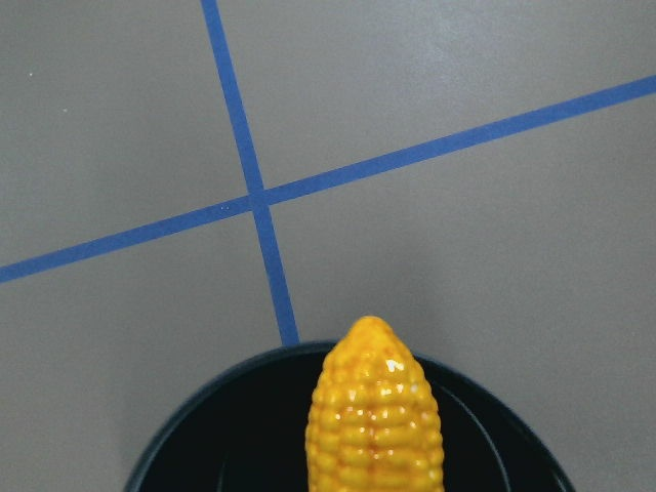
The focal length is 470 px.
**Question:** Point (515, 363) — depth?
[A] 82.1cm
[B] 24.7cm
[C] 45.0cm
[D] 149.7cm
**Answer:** [B]

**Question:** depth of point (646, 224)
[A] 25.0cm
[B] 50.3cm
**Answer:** [A]

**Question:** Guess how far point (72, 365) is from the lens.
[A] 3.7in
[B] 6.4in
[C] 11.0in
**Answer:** [C]

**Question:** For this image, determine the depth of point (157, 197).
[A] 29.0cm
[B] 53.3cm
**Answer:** [A]

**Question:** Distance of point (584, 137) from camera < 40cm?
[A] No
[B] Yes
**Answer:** [B]

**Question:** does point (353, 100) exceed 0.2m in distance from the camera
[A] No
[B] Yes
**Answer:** [B]

